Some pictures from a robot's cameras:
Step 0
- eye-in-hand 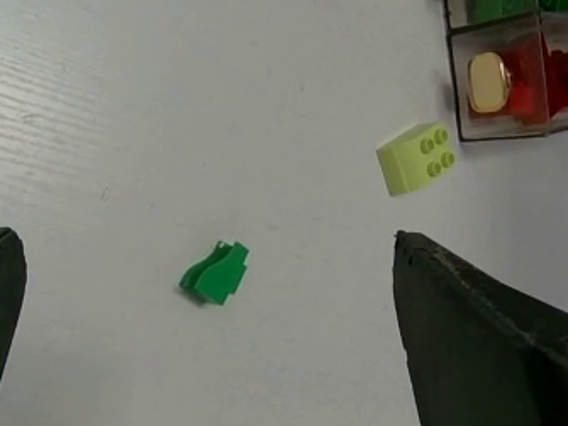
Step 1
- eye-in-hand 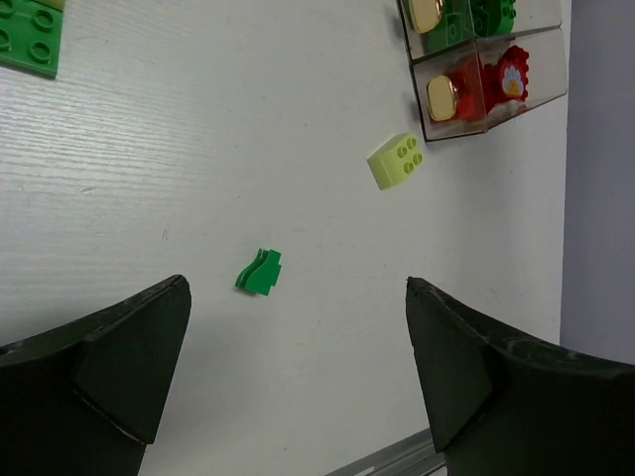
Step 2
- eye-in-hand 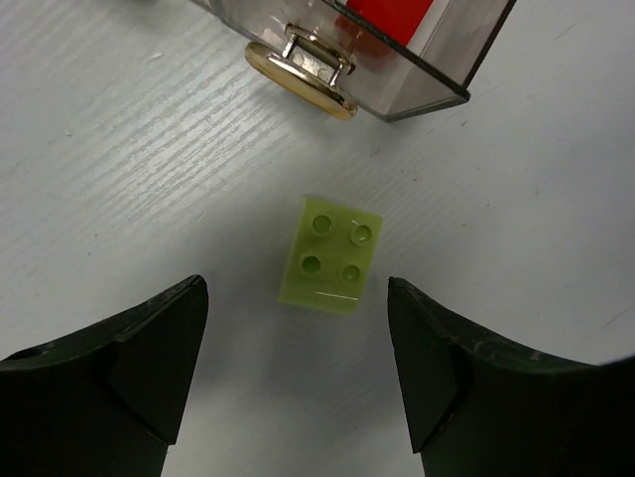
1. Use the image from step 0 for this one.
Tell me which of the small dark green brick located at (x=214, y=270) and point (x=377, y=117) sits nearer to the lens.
the small dark green brick located at (x=214, y=270)
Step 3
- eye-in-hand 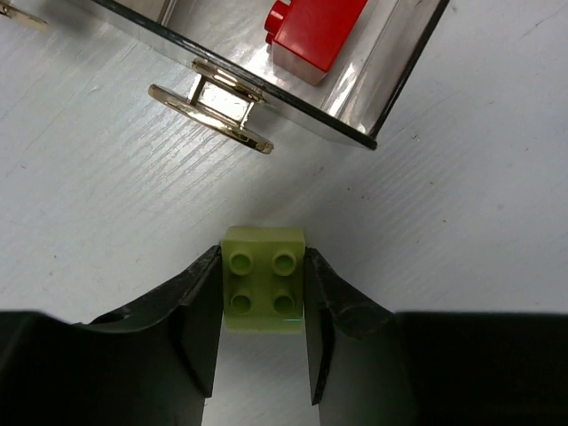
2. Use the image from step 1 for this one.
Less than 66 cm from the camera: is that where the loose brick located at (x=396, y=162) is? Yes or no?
yes
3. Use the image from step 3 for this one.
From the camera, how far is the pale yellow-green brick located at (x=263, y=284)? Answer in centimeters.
around 13.4 cm
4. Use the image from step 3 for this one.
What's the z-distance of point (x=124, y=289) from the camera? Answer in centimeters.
around 15.6 cm
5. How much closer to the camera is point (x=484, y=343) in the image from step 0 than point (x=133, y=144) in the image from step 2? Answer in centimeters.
5.5 cm
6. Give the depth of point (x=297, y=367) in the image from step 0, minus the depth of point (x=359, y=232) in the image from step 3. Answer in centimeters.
23.5 cm
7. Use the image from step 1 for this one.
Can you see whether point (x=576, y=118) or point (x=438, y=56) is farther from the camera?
point (x=576, y=118)
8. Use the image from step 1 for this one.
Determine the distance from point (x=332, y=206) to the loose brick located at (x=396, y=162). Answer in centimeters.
around 7.3 cm
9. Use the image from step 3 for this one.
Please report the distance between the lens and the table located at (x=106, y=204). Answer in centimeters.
around 14.7 cm
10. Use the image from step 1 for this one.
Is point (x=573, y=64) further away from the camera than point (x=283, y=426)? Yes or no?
yes
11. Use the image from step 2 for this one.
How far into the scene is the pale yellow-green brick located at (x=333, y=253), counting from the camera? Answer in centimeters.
around 15.2 cm
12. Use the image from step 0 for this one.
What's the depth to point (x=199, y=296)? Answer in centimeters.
around 33.5 cm
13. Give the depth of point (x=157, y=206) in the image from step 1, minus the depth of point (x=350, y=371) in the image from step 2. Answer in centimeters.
5.4 cm
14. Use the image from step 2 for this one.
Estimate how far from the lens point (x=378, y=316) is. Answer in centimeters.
around 18.1 cm
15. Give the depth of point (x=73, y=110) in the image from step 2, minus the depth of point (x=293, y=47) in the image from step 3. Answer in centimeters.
4.8 cm
